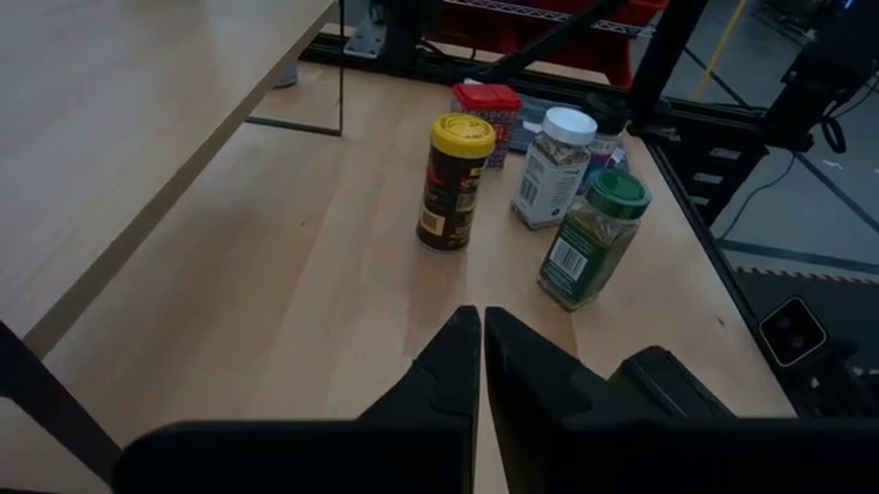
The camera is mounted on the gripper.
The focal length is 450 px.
Question: My hand camera: how far up or down to the yellow-lidded jar at x=462, y=132 from my aim (millimetres)?
Answer: up: 26

Question: What advance is still needed to bring the fingertips level with the white-capped jar at x=556, y=158 (millimetres)?
Answer: 290

Question: Measured only along the gripper's pointing direction, how far away from the fingertips is the yellow-lidded jar at x=462, y=132 (millimetres)?
Answer: 241

